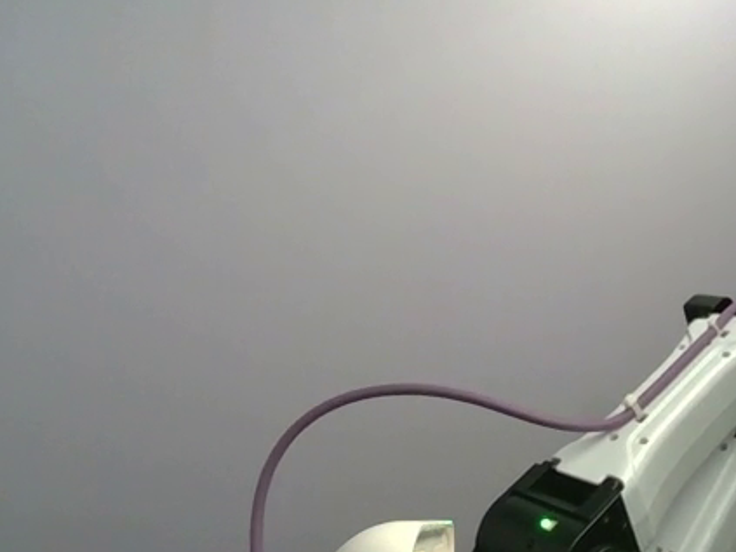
How far apart are the surface at 434,20 and the surface at 133,67 in real space, point to point? 30.1 centimeters.
Where along the depth axis is the surface at 493,376, counting from the camera? 75.2 centimeters.
What's the distance from my viewpoint to the surface at 133,67? 81.3 centimeters.
From the viewpoint of this shot, is the surface at 630,336 under 100 centimeters away? Yes or no? Yes.
Give the 3D distance separating the surface at 265,23 and the surface at 493,376. 41.4 centimeters.
